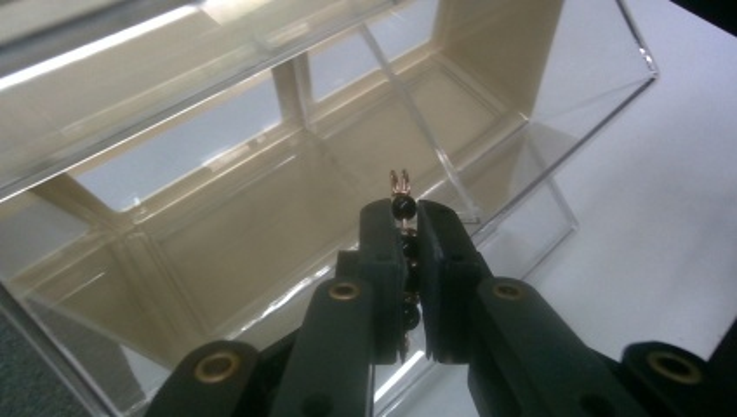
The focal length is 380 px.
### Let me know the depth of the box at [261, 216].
0.217 m.

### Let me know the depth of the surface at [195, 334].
0.186 m.

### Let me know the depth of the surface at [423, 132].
0.253 m.

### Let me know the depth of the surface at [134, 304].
0.189 m.

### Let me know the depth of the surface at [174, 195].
0.214 m.

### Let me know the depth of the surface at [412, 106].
0.262 m.

